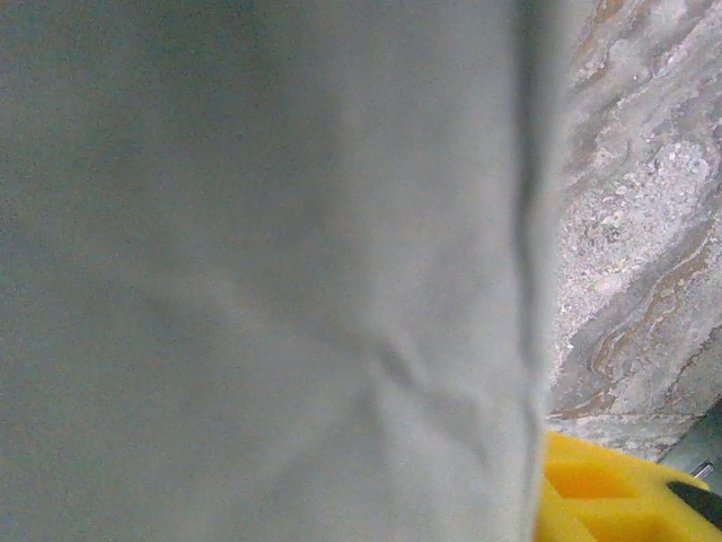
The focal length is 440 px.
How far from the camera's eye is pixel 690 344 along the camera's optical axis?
219 millimetres

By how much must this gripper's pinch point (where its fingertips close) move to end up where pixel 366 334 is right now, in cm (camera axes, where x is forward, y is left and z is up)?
(6.5, 0.1, 1.3)

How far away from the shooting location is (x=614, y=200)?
0.166 m

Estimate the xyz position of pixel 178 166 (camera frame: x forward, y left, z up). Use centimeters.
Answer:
(13.1, 5.6, 3.1)

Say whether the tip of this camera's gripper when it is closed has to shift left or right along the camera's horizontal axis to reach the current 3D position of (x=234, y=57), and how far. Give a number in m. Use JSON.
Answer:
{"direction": "left", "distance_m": 0.037}

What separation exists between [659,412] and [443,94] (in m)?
0.235

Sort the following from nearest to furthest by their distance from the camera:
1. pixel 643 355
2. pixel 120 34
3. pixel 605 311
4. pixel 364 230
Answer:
1. pixel 120 34
2. pixel 364 230
3. pixel 605 311
4. pixel 643 355

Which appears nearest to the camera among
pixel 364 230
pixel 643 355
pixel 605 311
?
pixel 364 230

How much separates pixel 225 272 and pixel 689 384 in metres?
0.251

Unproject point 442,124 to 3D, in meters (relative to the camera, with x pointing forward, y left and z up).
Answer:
(0.137, -0.024, 0.046)

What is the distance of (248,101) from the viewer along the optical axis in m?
0.124

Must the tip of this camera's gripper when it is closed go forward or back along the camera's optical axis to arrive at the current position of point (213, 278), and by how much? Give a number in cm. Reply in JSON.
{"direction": "forward", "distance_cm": 5.1}

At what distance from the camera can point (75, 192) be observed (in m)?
0.130

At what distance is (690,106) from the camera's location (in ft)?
0.474

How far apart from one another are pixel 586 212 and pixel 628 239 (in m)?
0.025

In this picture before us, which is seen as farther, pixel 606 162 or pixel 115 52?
pixel 606 162

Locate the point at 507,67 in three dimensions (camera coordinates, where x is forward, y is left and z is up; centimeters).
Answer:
(13.3, -4.3, 6.2)

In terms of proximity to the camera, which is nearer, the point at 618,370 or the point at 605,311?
the point at 605,311

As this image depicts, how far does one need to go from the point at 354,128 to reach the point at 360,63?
0.018m

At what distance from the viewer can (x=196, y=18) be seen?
114mm

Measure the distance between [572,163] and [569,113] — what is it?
0.74 inches

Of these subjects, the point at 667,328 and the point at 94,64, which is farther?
the point at 667,328

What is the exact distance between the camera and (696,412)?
0.257 meters

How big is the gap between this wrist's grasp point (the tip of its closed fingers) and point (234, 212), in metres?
0.081

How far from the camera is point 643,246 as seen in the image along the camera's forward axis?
0.180 meters

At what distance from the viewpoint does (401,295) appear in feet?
0.514

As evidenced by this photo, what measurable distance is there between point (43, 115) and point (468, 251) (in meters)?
0.137
